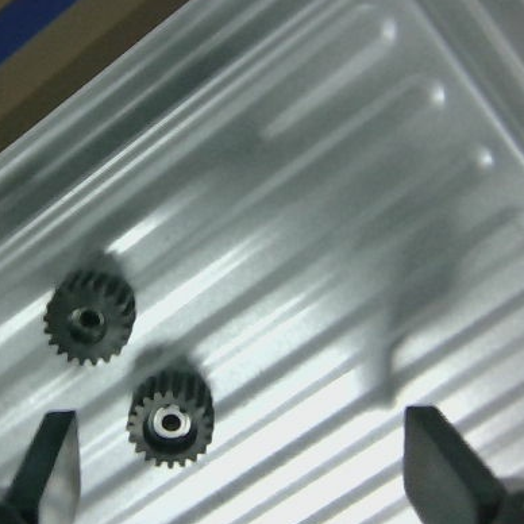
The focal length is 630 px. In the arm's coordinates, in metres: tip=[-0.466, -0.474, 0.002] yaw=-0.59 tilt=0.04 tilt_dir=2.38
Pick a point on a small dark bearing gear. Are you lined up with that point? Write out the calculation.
Small dark bearing gear: pixel (169, 427)
Spot straight below the gripper: (237, 423)
Error right in the picture ≈ -0.017 m
Error up in the picture ≈ 0.002 m
Picture right, in the arm's axes = (cos(yaw), sin(yaw)) = (cos(-0.59), sin(-0.59)) = (0.831, -0.556)
Picture up, in the arm's axes = (-sin(yaw), cos(yaw)) = (0.556, 0.831)
Move = error right × picture right + error up × picture up = -0.017 × (0.831, -0.556) + 0.002 × (0.556, 0.831) = (-0.013, 0.011) m
Goal = tip + move = (-0.466, -0.474) + (-0.013, 0.011) = (-0.479, -0.463) m
Distance to move = √((-0.013)² + 0.011²) = 0.017 m
Lined up (within 0.02 m)? 0.017 < 0.02, so yes
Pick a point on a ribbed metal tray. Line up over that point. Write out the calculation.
Ribbed metal tray: pixel (346, 177)
Spot straight below the gripper: (237, 423)
Error right in the picture ≈ 0.028 m
Error up in the picture ≈ 0.064 m
Picture right, in the arm's axes = (cos(yaw), sin(yaw)) = (cos(-0.59), sin(-0.59)) = (0.831, -0.556)
Picture up, in the arm's axes = (-sin(yaw), cos(yaw)) = (0.556, 0.831)
Move = error right × picture right + error up × picture up = 0.028 × (0.831, -0.556) + 0.064 × (0.556, 0.831) = (0.059, 0.038) m
Goal = tip + move = (-0.466, -0.474) + (0.059, 0.038) = (-0.407, -0.436) m
Distance to move = √(0.059² + 0.038²) = 0.070 m
Lined up before the move (within 0.02 m)? 0.070 ≥ 0.02, so no
